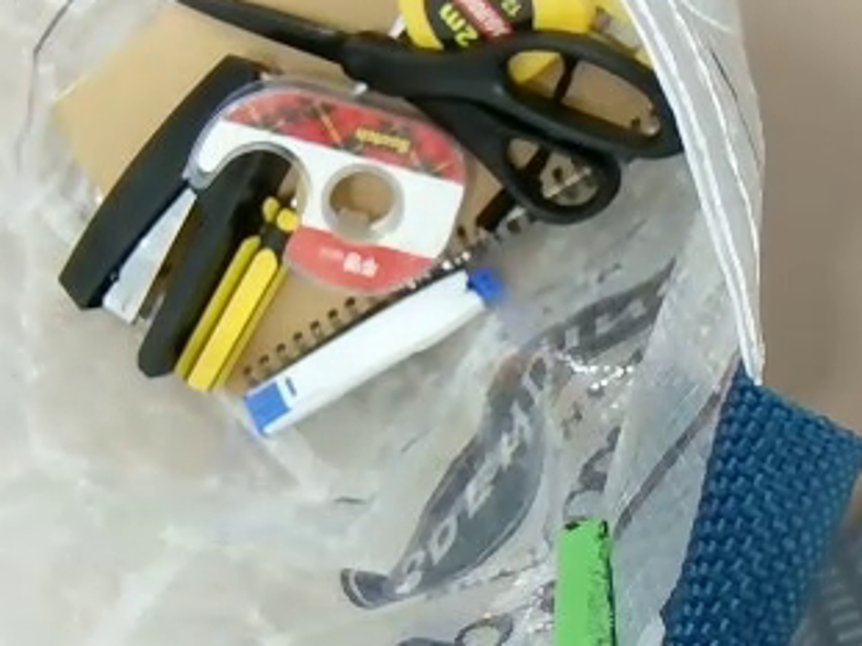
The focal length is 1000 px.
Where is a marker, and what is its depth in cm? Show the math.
Location: (414, 325)
Edges: (250, 417), (496, 277)
Size in pixels = sqrt((496 - 250)**2 + (417 - 277)**2) = 283 px
Actual size ~ 10.0 cm
Distance from the camera = focal length * actual size / size in pixels = 1000 * 10.0 / 283 = 35.3 cm
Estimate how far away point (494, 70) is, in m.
0.291
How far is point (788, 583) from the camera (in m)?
0.089
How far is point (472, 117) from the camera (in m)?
0.303
